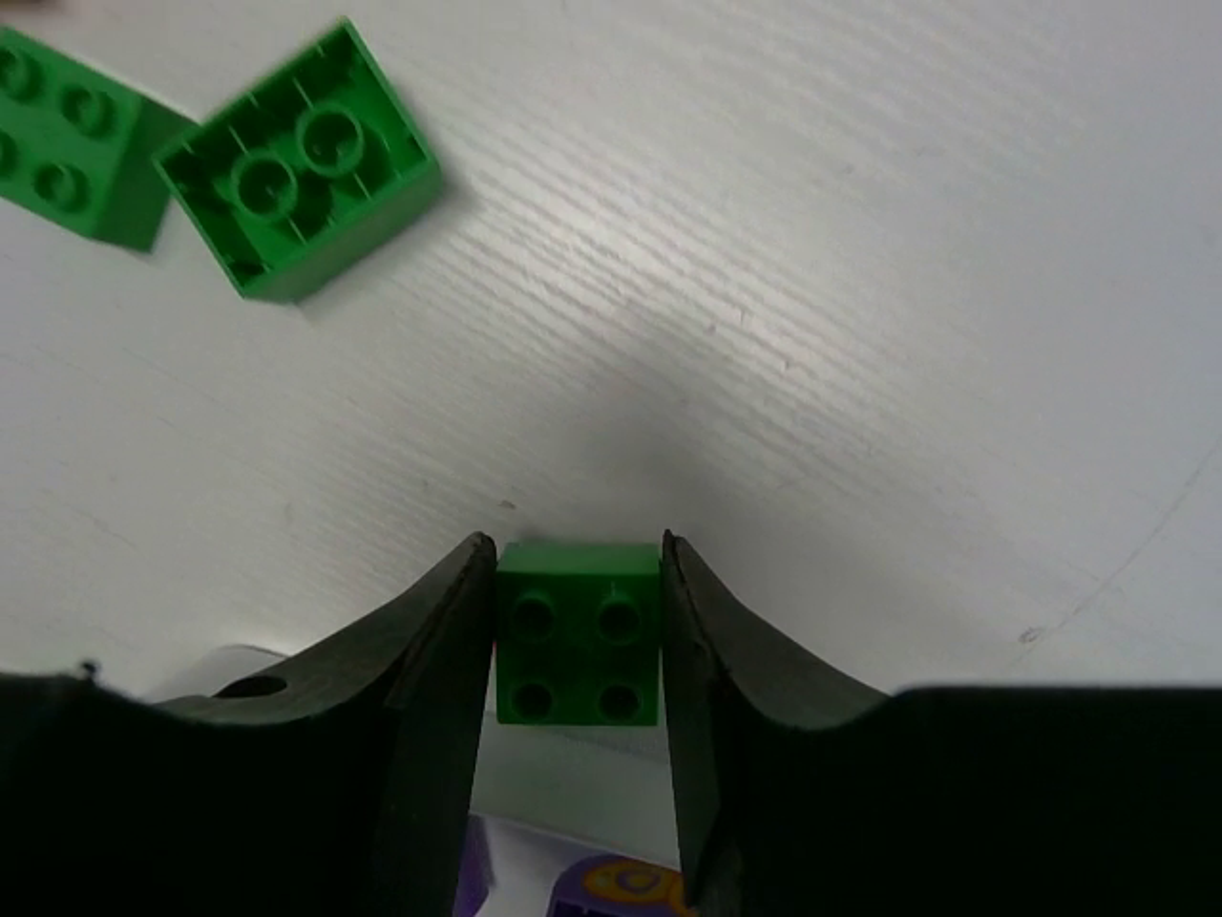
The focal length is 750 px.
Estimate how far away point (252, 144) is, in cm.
14.8
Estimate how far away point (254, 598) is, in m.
0.178
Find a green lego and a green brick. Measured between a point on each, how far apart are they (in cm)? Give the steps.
Green lego: pixel (312, 167), depth ≈ 14.2 cm
Green brick: pixel (83, 134), depth ≈ 14.6 cm
Difference across the image ≈ 4.8 cm
Depth difference = 14.6 - 14.2 = 0.4 cm
Straight-line distance = √(difference across the image² + depth difference²) = √(4.8² + 0.4²) = 4.8 cm
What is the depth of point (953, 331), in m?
0.162
